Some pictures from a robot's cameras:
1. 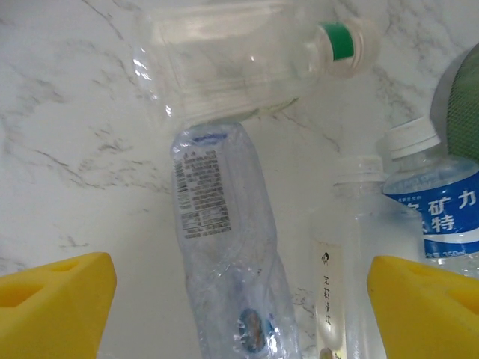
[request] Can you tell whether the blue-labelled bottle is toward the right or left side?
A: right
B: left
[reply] A
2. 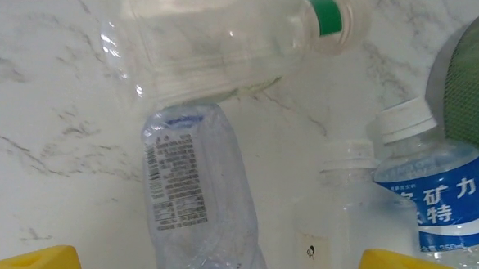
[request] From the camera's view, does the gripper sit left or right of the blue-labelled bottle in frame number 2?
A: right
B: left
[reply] B
